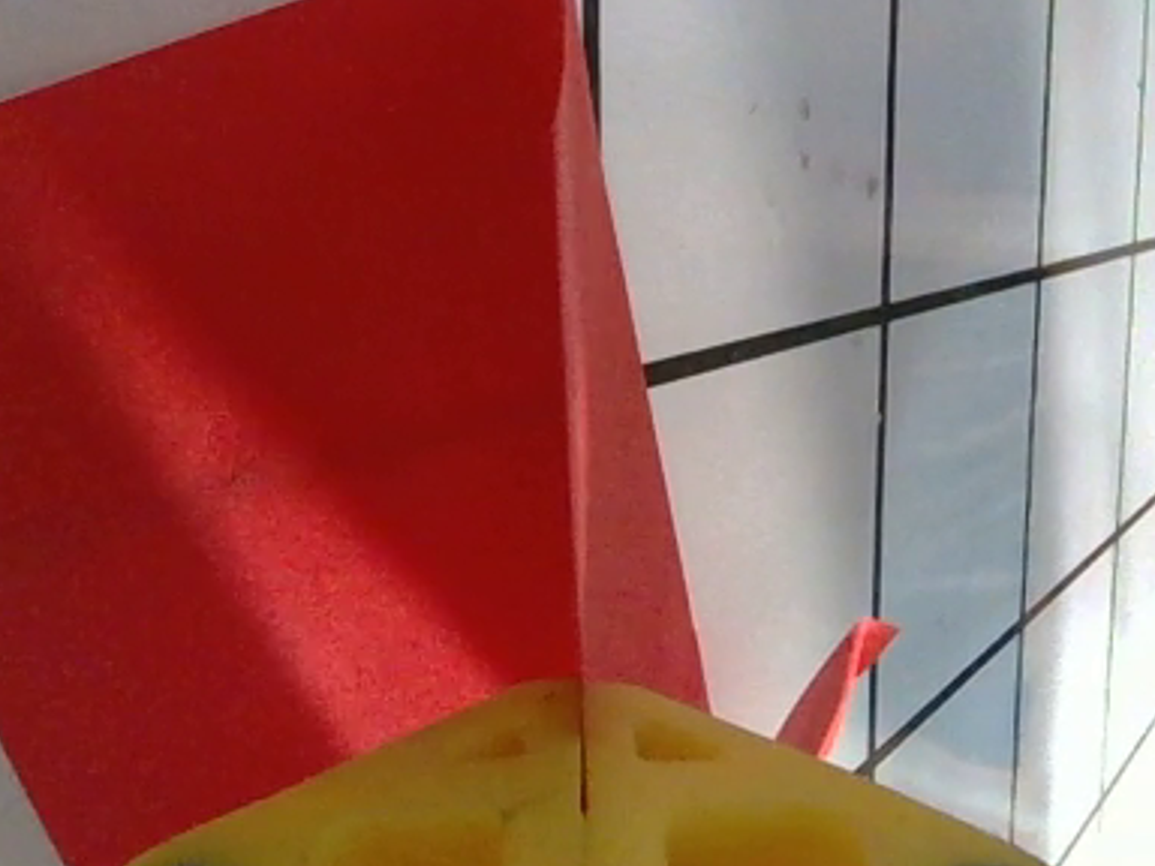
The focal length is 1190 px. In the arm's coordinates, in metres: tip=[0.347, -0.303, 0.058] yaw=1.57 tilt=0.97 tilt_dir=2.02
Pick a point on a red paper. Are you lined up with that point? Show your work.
Red paper: at (227, 347)
Going straight down, the gripper lands at: (211, 618)
Gap right in the image ≈ 0.003 m
Gap up in the image ≈ 0.028 m
Image right, in the arm's axes = (cos(yaw), sin(yaw)) = (cos(1.57), sin(1.57)) = (0.001, 1.000)
Image up, in the arm's axes = (-sin(yaw), cos(yaw)) = (-1.000, 0.001)
Move = gap right × image right + gap up × image up = 0.003 × (0.001, 1.000) + 0.028 × (-1.000, 0.001) = (-0.028, 0.003) m
Goal = tip + move = (0.347, -0.303) + (-0.028, 0.003) = (0.319, -0.300) m
Distance to move = √((-0.028)² + 0.003²) = 0.028 m
Lined up (within 0.02 m)? 0.028 ≥ 0.02, so no
